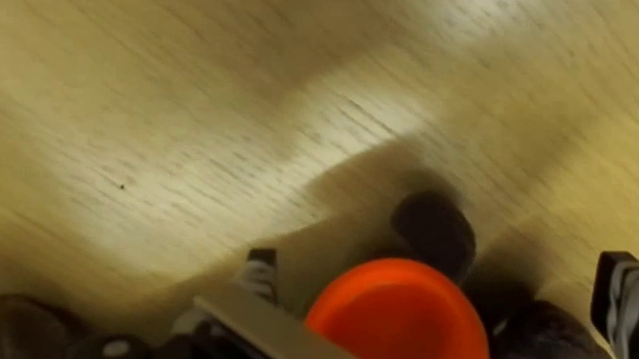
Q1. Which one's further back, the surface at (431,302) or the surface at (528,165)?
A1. the surface at (528,165)

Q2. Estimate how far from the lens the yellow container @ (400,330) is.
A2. ~6 inches

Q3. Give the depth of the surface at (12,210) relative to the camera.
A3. ~8 inches

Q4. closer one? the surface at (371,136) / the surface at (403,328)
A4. the surface at (403,328)

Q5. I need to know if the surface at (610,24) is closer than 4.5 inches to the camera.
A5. no

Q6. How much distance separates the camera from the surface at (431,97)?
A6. ~7 inches

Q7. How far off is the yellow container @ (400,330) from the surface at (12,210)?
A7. ~5 inches

